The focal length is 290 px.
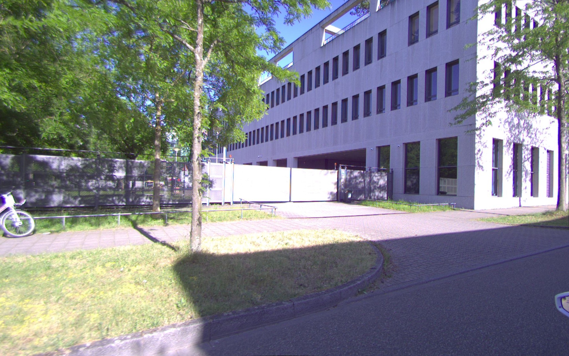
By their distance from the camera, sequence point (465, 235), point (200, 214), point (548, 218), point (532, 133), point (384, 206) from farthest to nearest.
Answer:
point (532, 133) > point (384, 206) > point (548, 218) > point (465, 235) > point (200, 214)

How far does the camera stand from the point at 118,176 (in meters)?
13.5

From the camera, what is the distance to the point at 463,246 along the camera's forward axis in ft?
23.6

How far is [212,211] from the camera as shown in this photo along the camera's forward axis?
36.5ft

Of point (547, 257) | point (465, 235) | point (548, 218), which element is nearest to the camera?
point (547, 257)

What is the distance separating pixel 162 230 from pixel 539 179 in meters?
28.7

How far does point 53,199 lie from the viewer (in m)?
12.3

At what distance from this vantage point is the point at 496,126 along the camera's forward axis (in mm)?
19858

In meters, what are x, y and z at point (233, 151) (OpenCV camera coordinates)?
(-9.68, -5.05, 53.47)

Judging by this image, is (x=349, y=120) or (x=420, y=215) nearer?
(x=420, y=215)

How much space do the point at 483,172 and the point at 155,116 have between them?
19.6m

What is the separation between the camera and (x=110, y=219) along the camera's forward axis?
28.3 feet

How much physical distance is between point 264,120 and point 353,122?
1888 centimetres

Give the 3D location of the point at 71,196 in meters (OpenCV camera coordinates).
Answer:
(-9.30, 0.69, 12.59)

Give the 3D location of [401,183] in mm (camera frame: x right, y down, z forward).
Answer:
(8997, 225, 22857)

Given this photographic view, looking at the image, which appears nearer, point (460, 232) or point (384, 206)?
point (460, 232)

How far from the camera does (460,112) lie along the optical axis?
15.9 metres

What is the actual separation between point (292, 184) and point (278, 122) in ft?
72.9

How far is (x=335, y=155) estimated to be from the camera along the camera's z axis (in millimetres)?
36023

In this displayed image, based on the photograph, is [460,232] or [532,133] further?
[532,133]

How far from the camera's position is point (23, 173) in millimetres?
11760

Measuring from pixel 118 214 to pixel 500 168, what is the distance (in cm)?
2303

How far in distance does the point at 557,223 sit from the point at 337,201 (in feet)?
33.3
